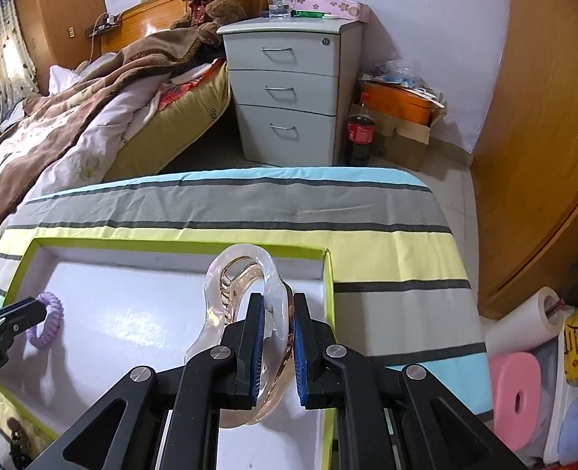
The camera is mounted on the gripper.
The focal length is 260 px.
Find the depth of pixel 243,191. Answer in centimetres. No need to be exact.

Estimated at 23 centimetres.

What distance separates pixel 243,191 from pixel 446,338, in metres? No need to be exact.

Looks like 0.20 metres.

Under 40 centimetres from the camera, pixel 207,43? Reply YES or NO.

NO

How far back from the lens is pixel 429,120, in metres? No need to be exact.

Somewhere near 0.84 metres.

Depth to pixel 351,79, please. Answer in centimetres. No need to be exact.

Roughly 83 centimetres.

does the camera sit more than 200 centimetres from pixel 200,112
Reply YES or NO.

NO

